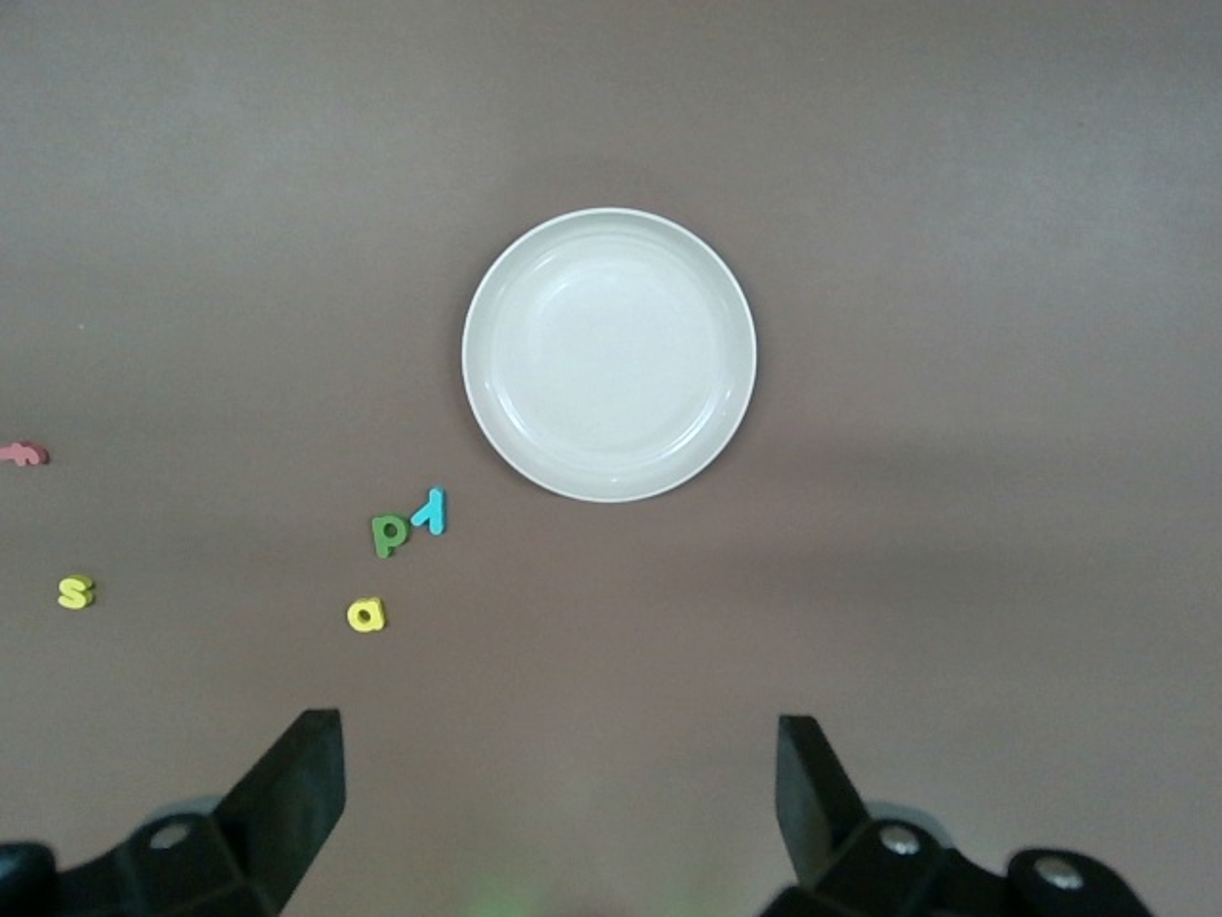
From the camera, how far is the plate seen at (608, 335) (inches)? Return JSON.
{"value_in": 20.3}
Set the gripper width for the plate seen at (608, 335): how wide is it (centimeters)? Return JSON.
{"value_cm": 19.7}
